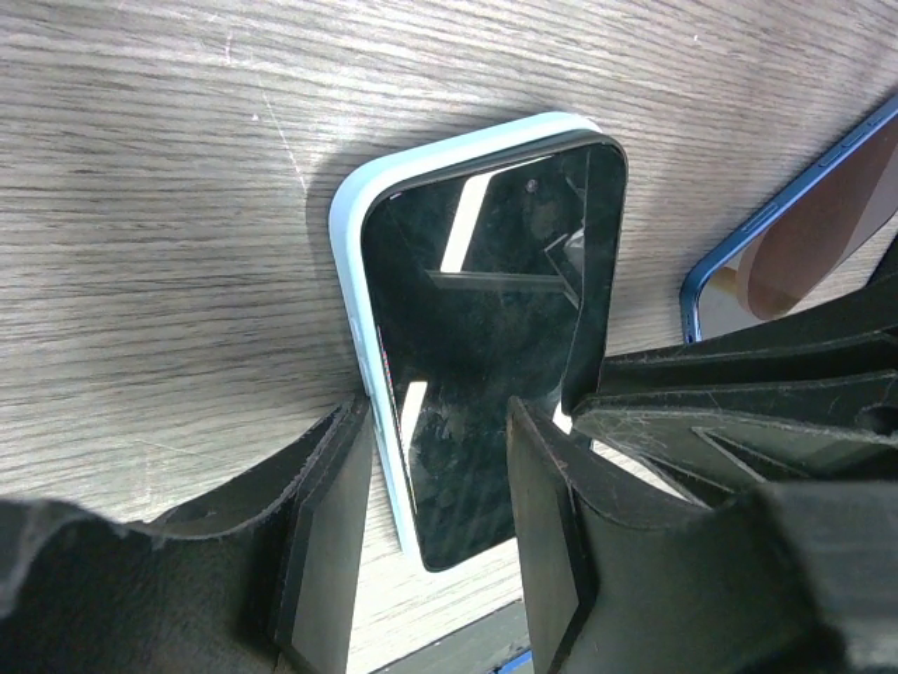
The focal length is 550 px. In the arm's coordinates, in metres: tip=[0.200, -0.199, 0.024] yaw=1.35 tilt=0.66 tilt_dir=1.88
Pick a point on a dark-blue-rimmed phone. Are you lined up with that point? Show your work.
Dark-blue-rimmed phone: at (787, 239)
Going straight down, the gripper lands at: (436, 406)
Error right in the image ≈ 0.179 m
Error up in the image ≈ 0.009 m
Image right, in the arm's axes = (cos(yaw), sin(yaw)) = (cos(1.35), sin(1.35)) = (0.219, 0.976)
Image up, in the arm's axes = (-sin(yaw), cos(yaw)) = (-0.976, 0.219)
Move = error right * image right + error up * image up = 0.179 * (0.219, 0.976) + 0.009 * (-0.976, 0.219) = (0.030, 0.177) m
Goal = tip + move = (0.200, -0.199) + (0.030, 0.177) = (0.230, -0.022) m
Distance to move = sqrt(0.030^2 + 0.177^2) = 0.180 m
Lined up (within 0.02 m)? 0.180 >= 0.02, so no
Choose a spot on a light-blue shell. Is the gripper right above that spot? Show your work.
Light-blue shell: at (354, 225)
Going straight down, the gripper lands at: (436, 406)
Error right in the image ≈ -0.019 m
Error up in the image ≈ 0.054 m
Image right, in the arm's axes = (cos(yaw), sin(yaw)) = (cos(1.35), sin(1.35)) = (0.219, 0.976)
Image up, in the arm's axes = (-sin(yaw), cos(yaw)) = (-0.976, 0.219)
Move = error right * image right + error up * image up = -0.019 * (0.219, 0.976) + 0.054 * (-0.976, 0.219) = (-0.057, -0.007) m
Goal = tip + move = (0.200, -0.199) + (-0.057, -0.007) = (0.143, -0.206) m
Distance to move = sqrt((-0.057)^2 + (-0.007)^2) = 0.057 m
Lined up (within 0.02 m)? 0.057 >= 0.02, so no
